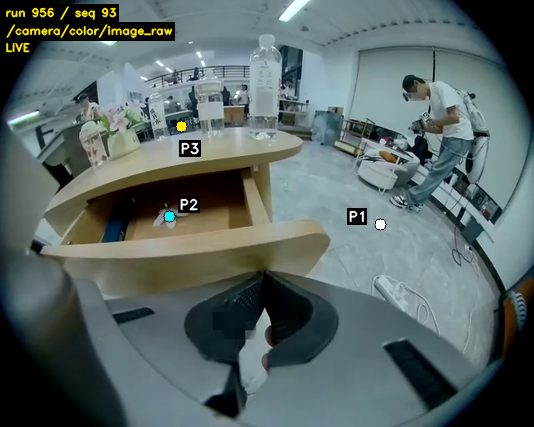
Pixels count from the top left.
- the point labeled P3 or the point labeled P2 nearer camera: the point labeled P2
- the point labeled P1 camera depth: 691 mm
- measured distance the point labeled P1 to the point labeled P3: 3852 mm
